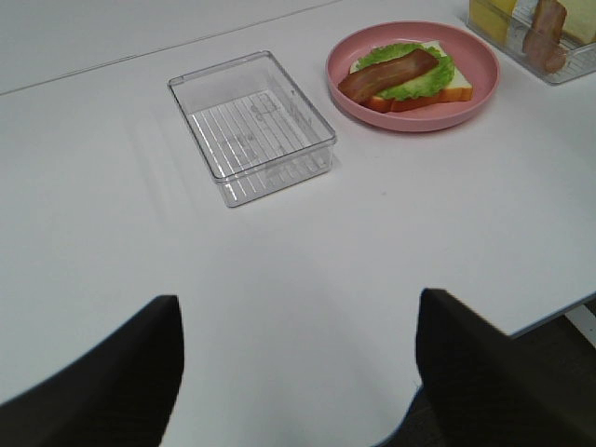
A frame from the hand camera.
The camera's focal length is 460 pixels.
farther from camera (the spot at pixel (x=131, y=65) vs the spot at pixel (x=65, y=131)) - The spot at pixel (x=131, y=65)
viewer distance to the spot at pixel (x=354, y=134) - 21 inches
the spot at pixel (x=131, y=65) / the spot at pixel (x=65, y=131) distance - 6 inches
